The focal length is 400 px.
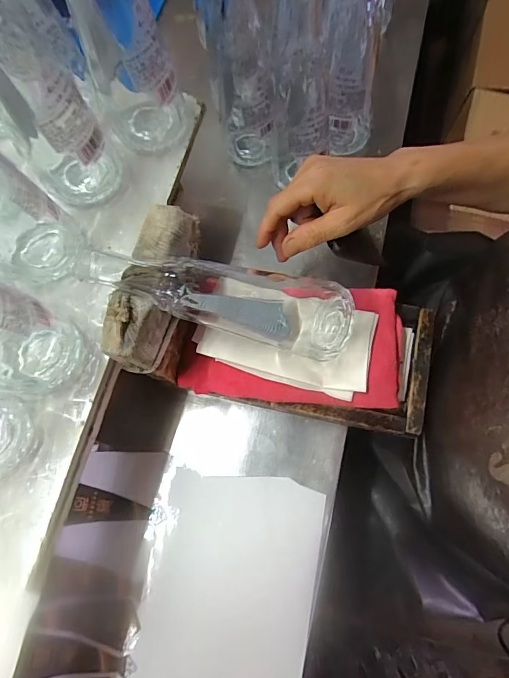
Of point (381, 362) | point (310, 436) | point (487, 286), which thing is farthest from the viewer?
point (310, 436)

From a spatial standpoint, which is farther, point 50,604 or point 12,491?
point 50,604

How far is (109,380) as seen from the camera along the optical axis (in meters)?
0.319

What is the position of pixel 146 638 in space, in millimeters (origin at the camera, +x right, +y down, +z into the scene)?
(-97, 268, 362)

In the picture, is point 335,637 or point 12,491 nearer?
point 12,491

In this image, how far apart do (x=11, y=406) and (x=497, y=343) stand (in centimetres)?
34.7

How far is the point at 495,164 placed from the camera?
0.353m

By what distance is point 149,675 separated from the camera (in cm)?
35.0

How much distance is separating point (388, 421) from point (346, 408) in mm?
38

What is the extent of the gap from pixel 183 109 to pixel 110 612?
0.459m

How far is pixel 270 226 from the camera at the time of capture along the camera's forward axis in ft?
1.173

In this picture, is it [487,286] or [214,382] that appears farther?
[214,382]

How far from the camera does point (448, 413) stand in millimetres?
320

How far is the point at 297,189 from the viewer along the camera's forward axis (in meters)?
0.334

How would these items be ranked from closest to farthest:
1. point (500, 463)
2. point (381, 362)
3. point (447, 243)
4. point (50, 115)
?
1. point (500, 463)
2. point (50, 115)
3. point (381, 362)
4. point (447, 243)

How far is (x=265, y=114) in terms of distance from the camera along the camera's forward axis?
436 mm

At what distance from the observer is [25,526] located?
28.1 centimetres

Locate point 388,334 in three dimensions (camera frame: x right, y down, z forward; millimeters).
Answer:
(120, -4, 362)

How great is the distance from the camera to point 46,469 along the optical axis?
29.3 centimetres

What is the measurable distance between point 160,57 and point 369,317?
0.885ft

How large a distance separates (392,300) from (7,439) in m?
0.332

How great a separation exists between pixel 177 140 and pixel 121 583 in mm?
410

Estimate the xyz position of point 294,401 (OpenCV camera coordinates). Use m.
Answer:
(0.036, 0.056, 0.363)
